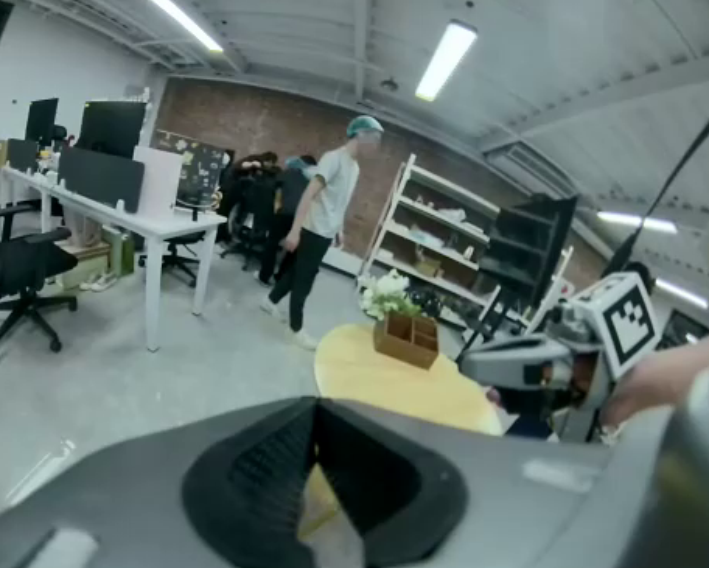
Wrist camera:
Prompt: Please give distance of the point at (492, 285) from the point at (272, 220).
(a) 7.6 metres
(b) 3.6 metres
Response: b

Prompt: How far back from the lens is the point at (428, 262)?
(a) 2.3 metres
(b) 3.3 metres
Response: b

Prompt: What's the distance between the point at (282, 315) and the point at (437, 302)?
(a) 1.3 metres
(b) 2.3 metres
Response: b

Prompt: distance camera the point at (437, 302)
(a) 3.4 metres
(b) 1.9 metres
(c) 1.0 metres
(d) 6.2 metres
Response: a

